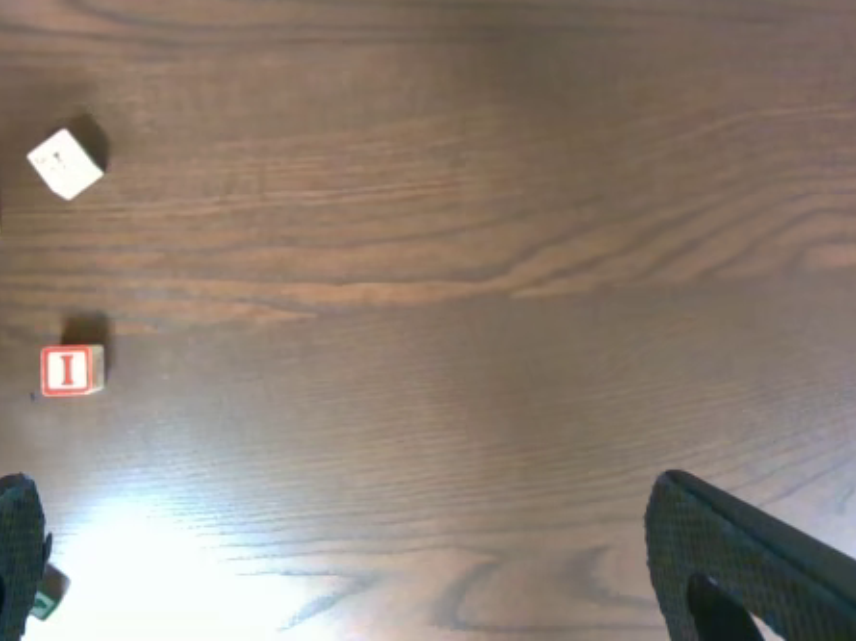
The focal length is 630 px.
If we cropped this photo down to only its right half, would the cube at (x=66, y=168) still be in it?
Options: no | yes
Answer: no
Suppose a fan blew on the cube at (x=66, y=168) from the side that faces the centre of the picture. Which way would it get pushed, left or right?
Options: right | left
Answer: left
